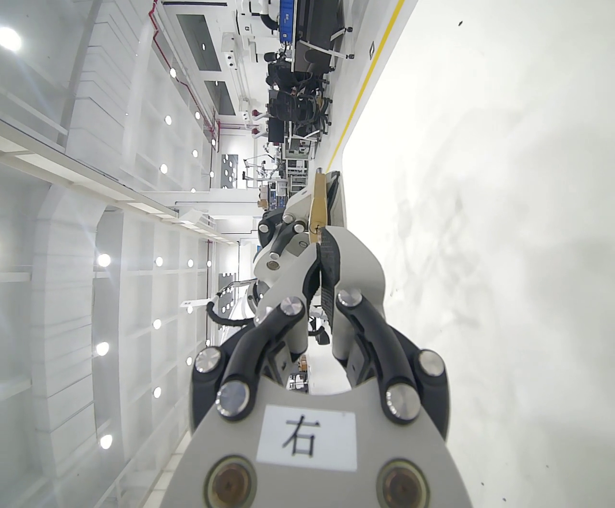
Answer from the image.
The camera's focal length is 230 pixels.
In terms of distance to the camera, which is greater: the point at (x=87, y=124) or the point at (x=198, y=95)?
point at (x=198, y=95)
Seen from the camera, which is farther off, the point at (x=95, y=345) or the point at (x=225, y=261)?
point at (x=225, y=261)
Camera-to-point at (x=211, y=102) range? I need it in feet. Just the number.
21.6
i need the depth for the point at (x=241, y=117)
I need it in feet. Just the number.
22.6
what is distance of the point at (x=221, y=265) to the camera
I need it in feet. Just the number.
22.2
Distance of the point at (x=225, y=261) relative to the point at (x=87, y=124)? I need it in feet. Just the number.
14.3
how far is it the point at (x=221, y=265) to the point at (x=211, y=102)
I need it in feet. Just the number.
15.8
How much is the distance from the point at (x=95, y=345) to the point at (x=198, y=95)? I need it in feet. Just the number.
21.6
